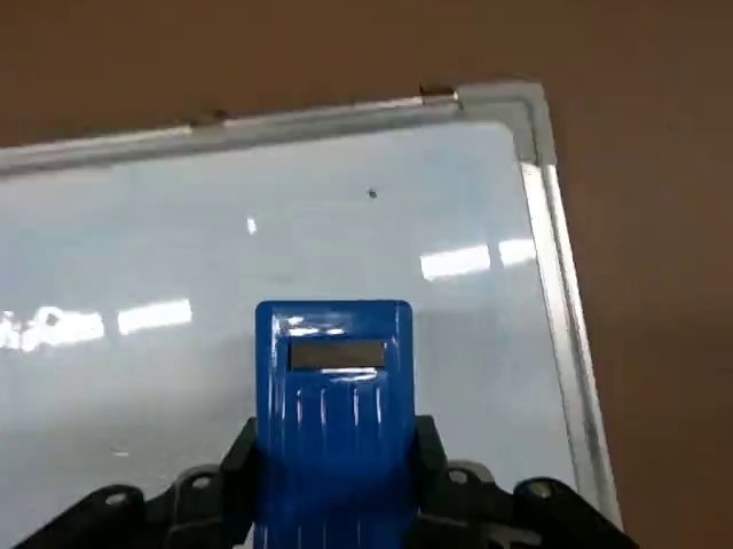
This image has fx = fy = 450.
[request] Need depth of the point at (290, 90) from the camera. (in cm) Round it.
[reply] 23 cm
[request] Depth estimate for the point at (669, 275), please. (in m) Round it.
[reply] 0.22 m
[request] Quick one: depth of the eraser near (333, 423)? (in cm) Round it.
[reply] 13 cm
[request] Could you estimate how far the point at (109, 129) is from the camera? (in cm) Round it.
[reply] 23 cm
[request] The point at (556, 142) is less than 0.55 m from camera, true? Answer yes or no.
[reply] yes
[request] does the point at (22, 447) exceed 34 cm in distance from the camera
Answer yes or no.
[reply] no
